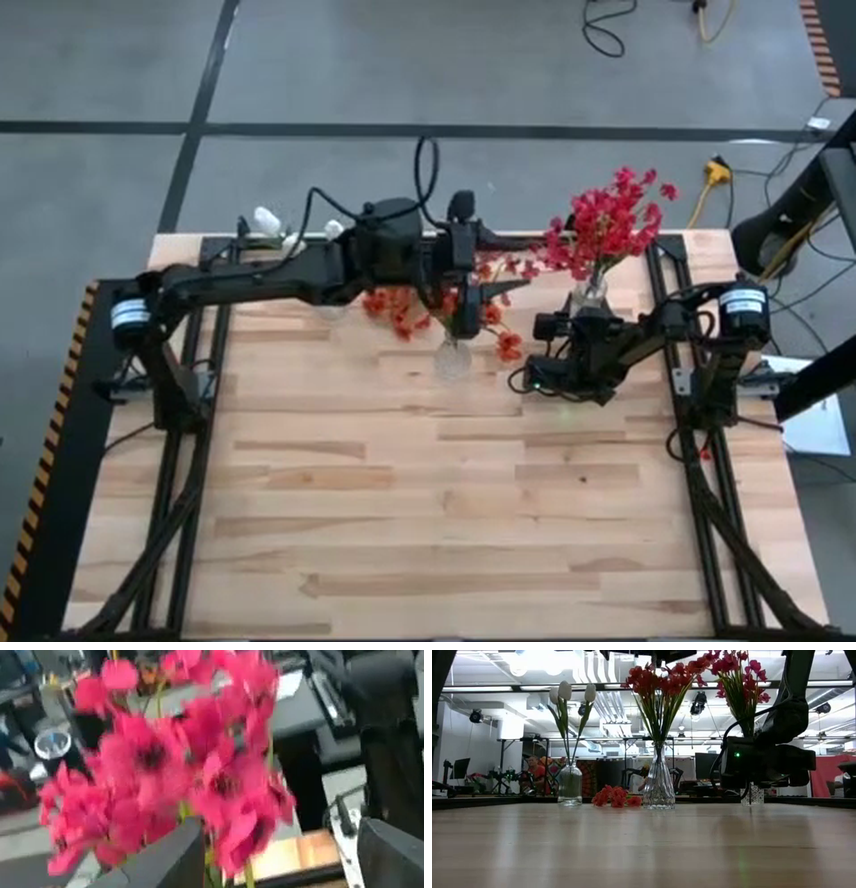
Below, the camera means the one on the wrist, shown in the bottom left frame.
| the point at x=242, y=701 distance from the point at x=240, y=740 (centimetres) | 2.0 |
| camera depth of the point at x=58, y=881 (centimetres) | 246.6 |
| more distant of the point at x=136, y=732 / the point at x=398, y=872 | point at x=136, y=732 |
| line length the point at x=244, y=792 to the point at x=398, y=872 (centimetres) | 8.0 |
